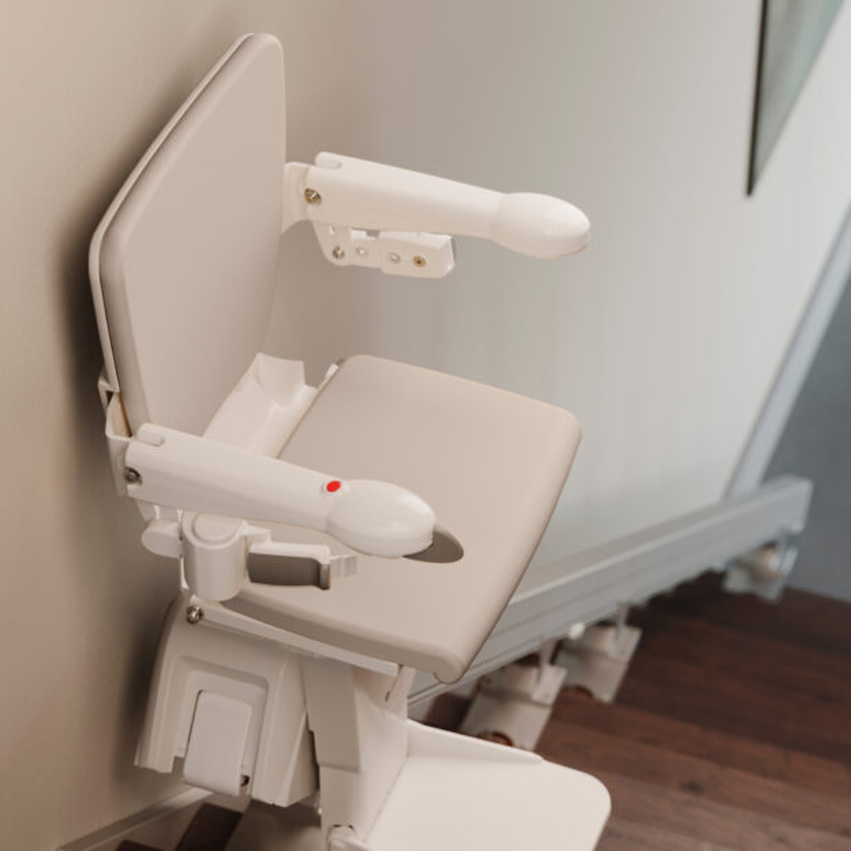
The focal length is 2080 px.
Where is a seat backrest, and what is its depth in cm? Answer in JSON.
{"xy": [195, 245], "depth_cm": 249.0}
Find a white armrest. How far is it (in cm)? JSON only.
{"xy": [274, 491], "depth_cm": 232.2}
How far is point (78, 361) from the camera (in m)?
2.498
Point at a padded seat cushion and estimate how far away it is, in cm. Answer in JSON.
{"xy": [464, 491], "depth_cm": 269.6}
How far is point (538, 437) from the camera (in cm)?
279.8
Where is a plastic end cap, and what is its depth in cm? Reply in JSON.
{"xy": [540, 225], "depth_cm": 264.7}
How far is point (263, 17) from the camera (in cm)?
269.5
